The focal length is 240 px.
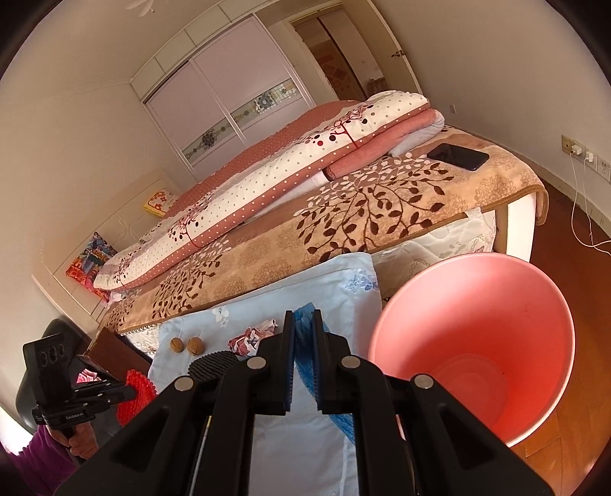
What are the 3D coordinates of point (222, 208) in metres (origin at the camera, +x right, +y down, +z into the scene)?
(-0.252, -0.159, 0.691)

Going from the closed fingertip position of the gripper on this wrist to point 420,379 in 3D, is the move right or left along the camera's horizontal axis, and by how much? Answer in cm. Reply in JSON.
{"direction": "right", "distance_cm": 3.9}

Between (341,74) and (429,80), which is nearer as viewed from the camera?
(429,80)

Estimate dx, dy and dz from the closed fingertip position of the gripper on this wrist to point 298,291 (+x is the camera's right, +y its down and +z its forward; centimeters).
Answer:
(-0.9, 1.7, 25.4)

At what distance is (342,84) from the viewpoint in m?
2.640

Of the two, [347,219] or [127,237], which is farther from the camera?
[127,237]

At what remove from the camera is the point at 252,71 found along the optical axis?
74.36 inches

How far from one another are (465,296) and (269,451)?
311mm

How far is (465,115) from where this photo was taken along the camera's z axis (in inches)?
52.04

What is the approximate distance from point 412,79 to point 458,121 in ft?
2.276

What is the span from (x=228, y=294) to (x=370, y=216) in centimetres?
36.5

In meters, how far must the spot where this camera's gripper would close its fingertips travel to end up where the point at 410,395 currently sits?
0.075

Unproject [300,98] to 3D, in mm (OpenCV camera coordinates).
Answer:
(-33, -1699, 2073)

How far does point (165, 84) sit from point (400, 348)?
3.334 metres

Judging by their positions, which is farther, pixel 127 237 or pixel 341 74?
pixel 341 74

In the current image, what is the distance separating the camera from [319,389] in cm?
7.0

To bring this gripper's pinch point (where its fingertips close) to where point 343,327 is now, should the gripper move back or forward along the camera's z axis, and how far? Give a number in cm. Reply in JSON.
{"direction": "forward", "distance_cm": 16.3}

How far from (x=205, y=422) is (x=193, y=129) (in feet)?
10.125

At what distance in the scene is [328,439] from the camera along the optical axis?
190 mm

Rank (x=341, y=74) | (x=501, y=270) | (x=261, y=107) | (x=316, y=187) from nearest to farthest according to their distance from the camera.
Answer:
(x=501, y=270) < (x=316, y=187) < (x=261, y=107) < (x=341, y=74)

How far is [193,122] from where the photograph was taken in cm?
226.3

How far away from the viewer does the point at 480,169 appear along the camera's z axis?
344 mm

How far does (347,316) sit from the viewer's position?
0.301 metres

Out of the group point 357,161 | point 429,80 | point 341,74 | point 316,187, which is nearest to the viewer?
point 357,161

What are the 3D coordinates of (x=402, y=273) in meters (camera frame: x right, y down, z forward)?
(0.210, 0.031, 0.467)

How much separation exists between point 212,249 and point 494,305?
753 millimetres

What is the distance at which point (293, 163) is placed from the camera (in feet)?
1.924
